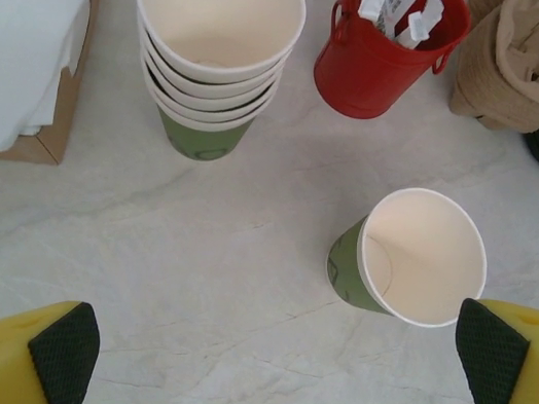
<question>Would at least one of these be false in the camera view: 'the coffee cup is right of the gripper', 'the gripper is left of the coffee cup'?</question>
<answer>no</answer>
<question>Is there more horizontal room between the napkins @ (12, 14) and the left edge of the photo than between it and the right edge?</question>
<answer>no</answer>
